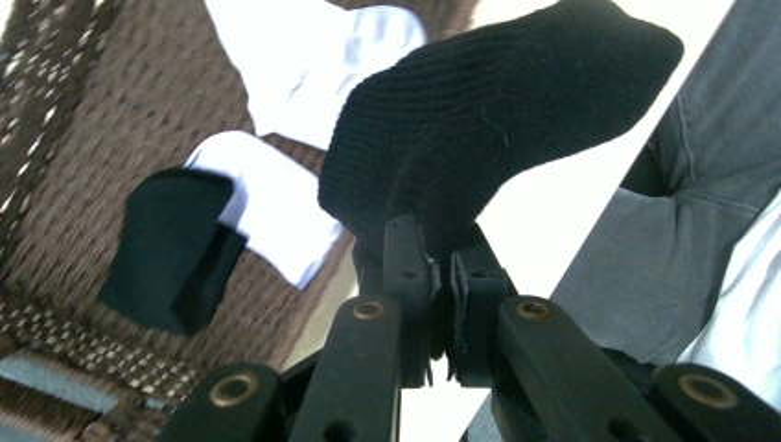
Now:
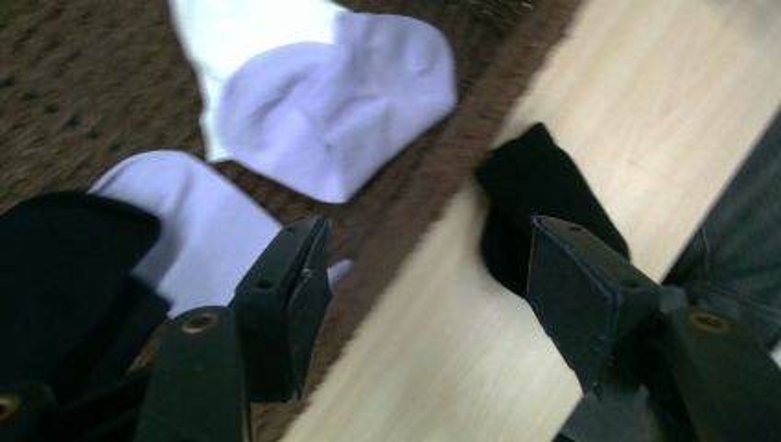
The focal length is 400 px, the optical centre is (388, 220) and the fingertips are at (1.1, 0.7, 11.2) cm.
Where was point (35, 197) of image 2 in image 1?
[151, 175]
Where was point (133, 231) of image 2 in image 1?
[216, 190]
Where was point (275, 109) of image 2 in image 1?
[296, 92]
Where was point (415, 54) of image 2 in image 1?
[394, 34]
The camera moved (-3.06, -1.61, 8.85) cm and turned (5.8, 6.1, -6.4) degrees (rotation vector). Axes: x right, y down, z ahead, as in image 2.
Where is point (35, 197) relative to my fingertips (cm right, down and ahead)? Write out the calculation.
In image 1: (151, 175)
Lens distortion: small
With the camera's turn undone = (151, 175) rotated by (-5.8, -6.1, 6.4) degrees = (97, 184)
Parallax in x = 97 - 35 = 62 px
Pixels from centre = 97 - 388 = -291 px
Depth = (focal length * move right - pixels from centre * move ahead) / parallax = (400 * (-3.06) - (-291) * 8.85) / 62 = (-1224 - (-2575.35)) / 62 = 1351.35 / 62 = 21.8 cm
Right of the camera ~ -19.4 cm
Down from the camera ~ -1.2 cm
Offset = (right, down, depth) - fingertips = (-19.4, -1.2, 21.8) - (1.1, 0.7, 11.2) = (-20.5, -1.9, 10.6) cm
If I closed now, would that point be between the fingertips? no
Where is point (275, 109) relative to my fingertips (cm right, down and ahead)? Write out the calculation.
In image 1: (296, 92)
Lens distortion: small, but the point shifts too little to triangulate reliably
Depth ~ 21.1 cm
Right of the camera = (x - centre x) * depth / focal length = (275 - 388) * 21.1 / 400 = -6.0 cm
Down from the camera = (y - centre y) * depth / focal length = (109 - 220) * 21.1 / 400 = -5.9 cm
Offset = (right, down, depth) - fingertips = (-6.0, -5.9, 21.1) - (1.1, 0.7, 11.2) = (-7.1, -6.6, 9.9) cm
If I closed now, would that point be between the fingertips? no
